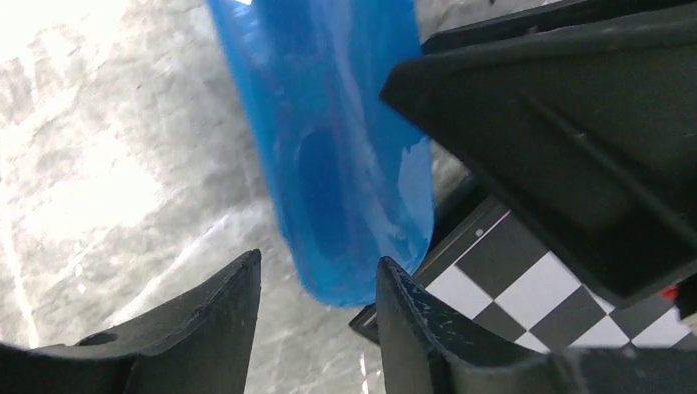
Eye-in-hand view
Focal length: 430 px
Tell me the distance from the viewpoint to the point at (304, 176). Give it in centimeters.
13.2
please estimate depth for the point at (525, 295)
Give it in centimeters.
21.2
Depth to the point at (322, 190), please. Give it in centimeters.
13.6
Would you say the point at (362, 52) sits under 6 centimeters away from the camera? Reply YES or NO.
NO.
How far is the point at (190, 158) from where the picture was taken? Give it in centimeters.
15.8
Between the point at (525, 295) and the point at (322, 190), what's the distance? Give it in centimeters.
13.1
